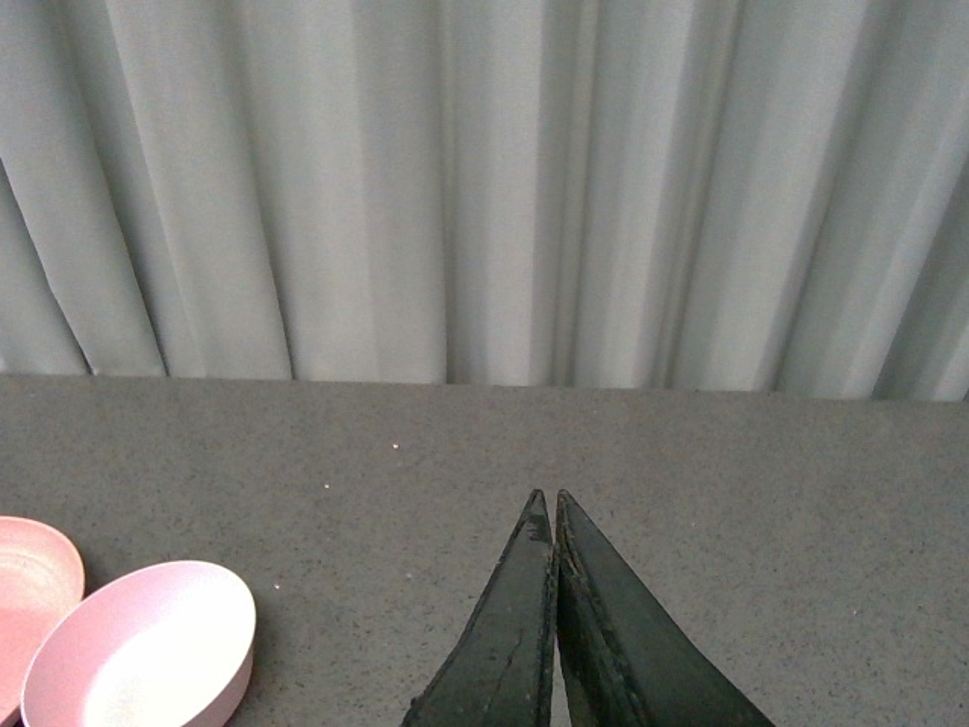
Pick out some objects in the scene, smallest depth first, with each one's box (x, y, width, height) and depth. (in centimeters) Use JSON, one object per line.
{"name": "pink bowl", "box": [21, 562, 235, 165], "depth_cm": 39.0}
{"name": "pink bowl", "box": [0, 516, 85, 211], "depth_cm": 44.1}

